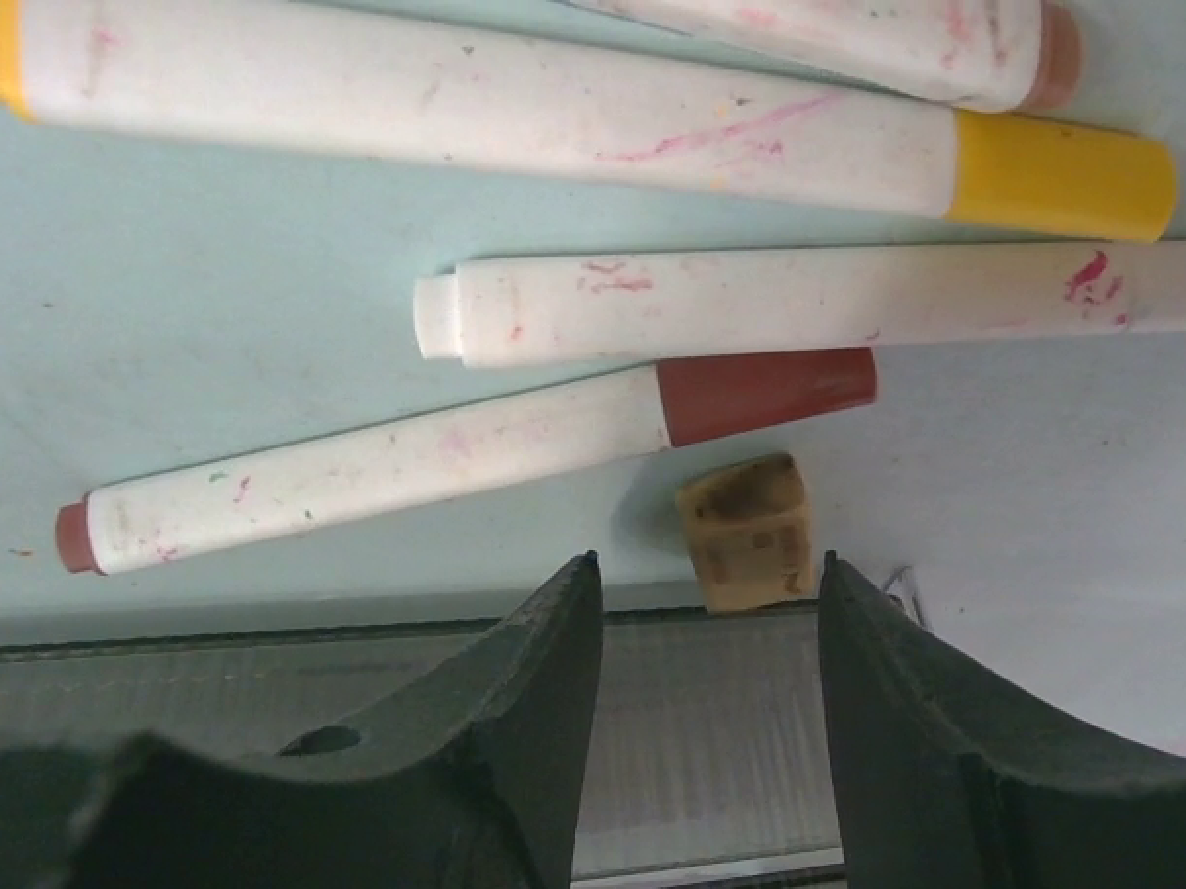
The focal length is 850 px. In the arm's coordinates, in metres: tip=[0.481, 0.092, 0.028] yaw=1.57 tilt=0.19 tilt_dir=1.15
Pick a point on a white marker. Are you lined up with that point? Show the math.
White marker: pixel (523, 312)
Spot straight below the gripper: (708, 566)
Offset right in the image ~ -0.021 m
Offset up in the image ~ 0.060 m
Image right, in the arm's axes = (cos(yaw), sin(yaw)) = (cos(1.57), sin(1.57)) = (0.001, 1.000)
Image up, in the arm's axes = (-sin(yaw), cos(yaw)) = (-1.000, 0.001)
Move = offset right * image right + offset up * image up = -0.021 * (0.001, 1.000) + 0.060 * (-1.000, 0.001) = (-0.060, -0.021) m
Goal = tip + move = (0.481, 0.092) + (-0.060, -0.021) = (0.421, 0.071) m
Length of the move = sqrt((-0.060)**2 + (-0.021)**2) = 0.064 m
Lined up (within 0.02 m)? 0.064 >= 0.02, so no
